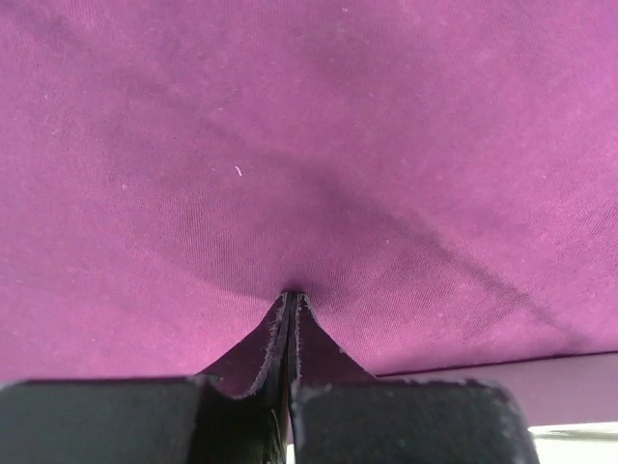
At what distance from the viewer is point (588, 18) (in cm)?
8.4

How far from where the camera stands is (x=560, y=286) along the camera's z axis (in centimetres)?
13.2

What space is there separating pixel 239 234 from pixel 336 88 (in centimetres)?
5.8

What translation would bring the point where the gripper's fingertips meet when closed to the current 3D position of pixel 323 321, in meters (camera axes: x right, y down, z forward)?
(0.012, 0.010, 0.003)

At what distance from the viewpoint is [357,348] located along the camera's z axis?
0.526 feet

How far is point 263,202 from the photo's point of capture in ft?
0.39

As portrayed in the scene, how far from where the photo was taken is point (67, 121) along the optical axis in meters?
0.11

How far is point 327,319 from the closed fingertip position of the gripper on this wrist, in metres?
0.02

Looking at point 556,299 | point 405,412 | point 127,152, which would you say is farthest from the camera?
point 556,299

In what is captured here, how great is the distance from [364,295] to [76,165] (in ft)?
0.35

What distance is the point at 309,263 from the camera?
13.4 centimetres

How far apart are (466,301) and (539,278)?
0.03 metres

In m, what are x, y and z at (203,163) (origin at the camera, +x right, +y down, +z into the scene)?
(-0.034, -0.021, 0.113)

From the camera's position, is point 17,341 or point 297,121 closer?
point 297,121

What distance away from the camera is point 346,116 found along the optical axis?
4.00 inches

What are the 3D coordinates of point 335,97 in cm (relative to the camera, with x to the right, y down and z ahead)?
(0.5, -3.6, 9.9)

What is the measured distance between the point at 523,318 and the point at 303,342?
9.6cm

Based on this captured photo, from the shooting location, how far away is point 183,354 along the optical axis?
17.2cm

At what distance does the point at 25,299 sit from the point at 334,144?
0.481ft

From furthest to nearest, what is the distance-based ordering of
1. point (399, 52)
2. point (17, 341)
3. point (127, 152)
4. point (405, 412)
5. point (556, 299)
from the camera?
point (17, 341) → point (556, 299) → point (127, 152) → point (399, 52) → point (405, 412)

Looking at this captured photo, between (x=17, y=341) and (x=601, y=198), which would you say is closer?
(x=601, y=198)

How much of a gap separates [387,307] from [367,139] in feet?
0.22

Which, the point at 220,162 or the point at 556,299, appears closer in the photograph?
the point at 220,162

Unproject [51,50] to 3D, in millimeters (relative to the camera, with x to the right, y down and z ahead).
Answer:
(-68, -48, 97)

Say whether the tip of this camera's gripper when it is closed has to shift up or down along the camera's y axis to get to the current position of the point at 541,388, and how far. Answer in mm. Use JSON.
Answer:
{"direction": "down", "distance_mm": 36}

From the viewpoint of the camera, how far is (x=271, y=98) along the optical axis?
0.328ft

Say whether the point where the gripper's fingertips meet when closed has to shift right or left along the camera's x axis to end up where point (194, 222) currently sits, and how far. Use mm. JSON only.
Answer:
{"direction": "left", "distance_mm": 33}
